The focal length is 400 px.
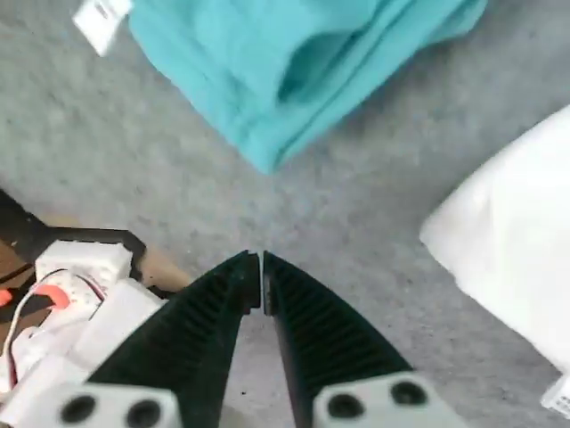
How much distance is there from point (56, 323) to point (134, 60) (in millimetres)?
180

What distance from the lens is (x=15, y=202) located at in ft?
0.758

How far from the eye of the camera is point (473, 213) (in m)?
0.139

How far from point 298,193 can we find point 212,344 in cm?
9.4

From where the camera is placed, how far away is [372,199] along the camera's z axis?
0.552 feet

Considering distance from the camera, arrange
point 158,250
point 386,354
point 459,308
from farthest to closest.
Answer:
point 158,250 → point 459,308 → point 386,354

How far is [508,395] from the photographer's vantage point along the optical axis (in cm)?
22.7

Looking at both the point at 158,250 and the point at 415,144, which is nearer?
the point at 415,144

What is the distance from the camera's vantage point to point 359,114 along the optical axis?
0.147 metres

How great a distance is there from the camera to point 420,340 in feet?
0.707

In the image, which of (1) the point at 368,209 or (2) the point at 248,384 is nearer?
(1) the point at 368,209

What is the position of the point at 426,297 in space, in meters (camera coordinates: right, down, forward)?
(0.070, 0.042, 0.195)

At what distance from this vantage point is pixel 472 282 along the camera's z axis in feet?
0.469

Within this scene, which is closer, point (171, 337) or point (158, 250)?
point (171, 337)

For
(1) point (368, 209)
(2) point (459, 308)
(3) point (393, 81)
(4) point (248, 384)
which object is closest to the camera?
(3) point (393, 81)

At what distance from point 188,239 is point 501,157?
149mm

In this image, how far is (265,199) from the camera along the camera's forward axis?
0.183m

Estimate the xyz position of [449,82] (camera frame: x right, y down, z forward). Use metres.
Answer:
(0.055, -0.041, 0.132)

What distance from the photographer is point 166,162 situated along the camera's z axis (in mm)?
185

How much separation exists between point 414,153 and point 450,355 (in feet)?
0.412

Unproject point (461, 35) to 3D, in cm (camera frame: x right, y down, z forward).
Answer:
(5.5, -5.3, 12.3)

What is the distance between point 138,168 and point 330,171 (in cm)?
9.2

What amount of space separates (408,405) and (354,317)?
28 millimetres
